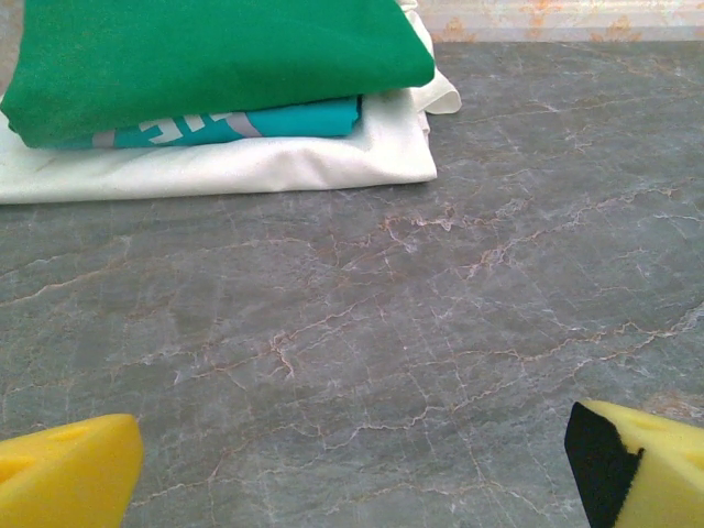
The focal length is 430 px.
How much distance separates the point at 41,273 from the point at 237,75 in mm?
147

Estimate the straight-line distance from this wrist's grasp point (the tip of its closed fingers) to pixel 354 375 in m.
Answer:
0.087

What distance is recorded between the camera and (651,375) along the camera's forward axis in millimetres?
172

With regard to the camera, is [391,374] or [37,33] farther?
[37,33]

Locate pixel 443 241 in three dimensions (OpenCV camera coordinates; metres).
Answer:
(0.050, -0.012, 0.223)

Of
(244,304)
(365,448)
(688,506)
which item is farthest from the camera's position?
(244,304)

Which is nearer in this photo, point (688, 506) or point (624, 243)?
point (688, 506)

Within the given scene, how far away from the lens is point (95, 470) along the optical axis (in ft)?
0.261

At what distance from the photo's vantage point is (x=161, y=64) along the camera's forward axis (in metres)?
0.234

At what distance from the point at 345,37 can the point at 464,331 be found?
17.4 centimetres

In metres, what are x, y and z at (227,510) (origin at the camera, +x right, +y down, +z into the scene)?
(-0.042, 0.086, 0.150)

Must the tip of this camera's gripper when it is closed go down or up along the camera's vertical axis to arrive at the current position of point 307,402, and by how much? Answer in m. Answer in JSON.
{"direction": "down", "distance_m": 0.020}

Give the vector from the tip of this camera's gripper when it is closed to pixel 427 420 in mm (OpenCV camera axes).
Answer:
(30, 25, 72)

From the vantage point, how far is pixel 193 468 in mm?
160

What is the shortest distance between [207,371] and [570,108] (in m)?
0.282

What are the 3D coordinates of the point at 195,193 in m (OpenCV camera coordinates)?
(-0.088, -0.042, 0.250)

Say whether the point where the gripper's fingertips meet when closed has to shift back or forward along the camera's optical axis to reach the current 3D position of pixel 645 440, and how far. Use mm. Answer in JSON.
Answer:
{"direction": "back", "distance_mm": 22}

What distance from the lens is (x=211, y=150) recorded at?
253 mm

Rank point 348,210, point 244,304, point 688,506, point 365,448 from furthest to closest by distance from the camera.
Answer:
1. point 348,210
2. point 244,304
3. point 365,448
4. point 688,506

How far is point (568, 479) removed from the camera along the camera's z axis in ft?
0.494

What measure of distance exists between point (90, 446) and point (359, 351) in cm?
12.0

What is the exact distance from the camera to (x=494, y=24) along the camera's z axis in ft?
1.258

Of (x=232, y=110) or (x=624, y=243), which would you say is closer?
(x=624, y=243)

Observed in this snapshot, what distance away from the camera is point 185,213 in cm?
24.7

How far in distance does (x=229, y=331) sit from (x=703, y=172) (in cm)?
27.5

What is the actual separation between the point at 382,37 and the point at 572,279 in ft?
0.548

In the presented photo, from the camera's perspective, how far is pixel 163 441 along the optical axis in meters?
0.166
